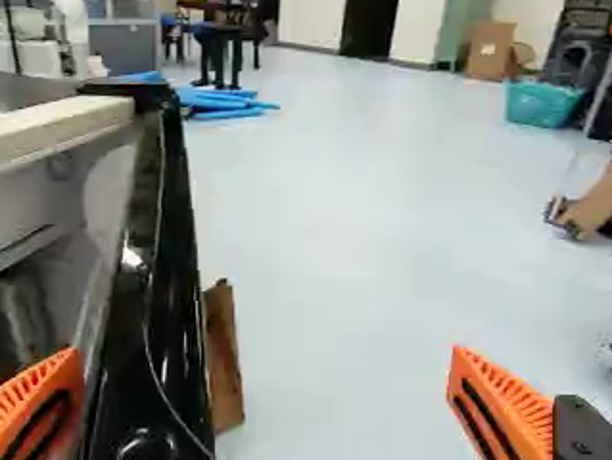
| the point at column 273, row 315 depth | 1.4m. |
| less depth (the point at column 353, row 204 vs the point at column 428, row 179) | The point at column 353, row 204. |
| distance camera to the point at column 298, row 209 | 2.2m. |
